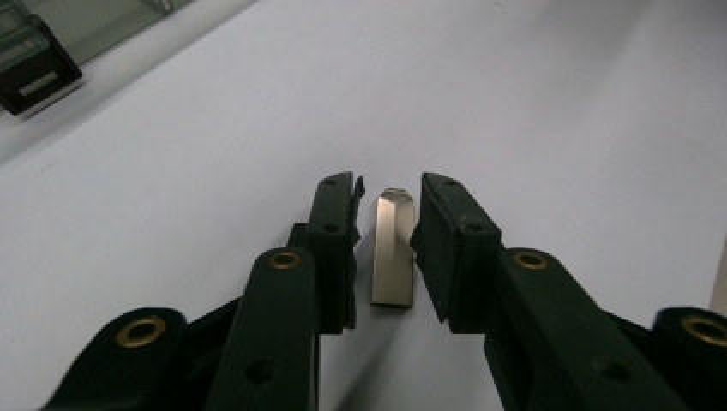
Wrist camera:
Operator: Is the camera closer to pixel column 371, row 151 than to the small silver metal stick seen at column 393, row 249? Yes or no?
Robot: no
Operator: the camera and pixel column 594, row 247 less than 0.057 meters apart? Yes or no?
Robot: no
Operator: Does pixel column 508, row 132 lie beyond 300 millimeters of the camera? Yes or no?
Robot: no
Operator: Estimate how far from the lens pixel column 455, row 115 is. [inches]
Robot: about 5.8 inches
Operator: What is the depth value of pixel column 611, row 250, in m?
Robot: about 0.125 meters
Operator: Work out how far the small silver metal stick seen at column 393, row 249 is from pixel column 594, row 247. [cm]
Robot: about 7.2 centimeters
